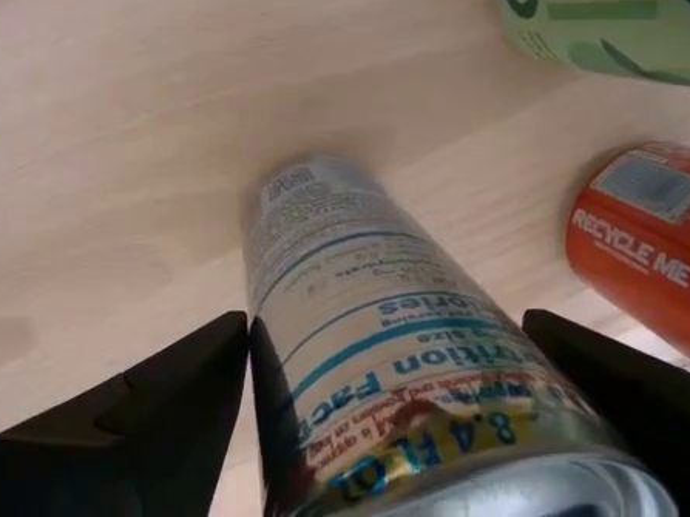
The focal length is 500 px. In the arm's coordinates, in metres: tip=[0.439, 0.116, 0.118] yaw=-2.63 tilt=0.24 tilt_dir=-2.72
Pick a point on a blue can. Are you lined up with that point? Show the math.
Blue can: at (371, 324)
Spot straight below the gripper: (320, 213)
Gap right in the picture ≈ -0.012 m (as if seen from straight overhead; perspective puts the point's pixel right of the landing spot)
Gap up in the picture ≈ 0.017 m (as if seen from straight overhead; perspective puts the point's pixel below the landing spot)
Picture right, in the arm's axes = (cos(yaw), sin(yaw)) = (cos(-2.63), sin(-2.63)) = (-0.872, -0.490)
Picture up, in the arm's axes = (-sin(yaw), cos(yaw)) = (0.490, -0.872)
Move = gap right · picture right + gap up · picture up = -0.012 · (-0.872, -0.490) + 0.017 · (0.490, -0.872) = (0.019, -0.009) m
Target = tip + move = (0.439, 0.116) + (0.019, -0.009) = (0.458, 0.107) m
Length of the move = √(0.019² + (-0.009)²) = 0.021 m
Lined up (within 0.02 m)? 0.021 ≥ 0.02, so no
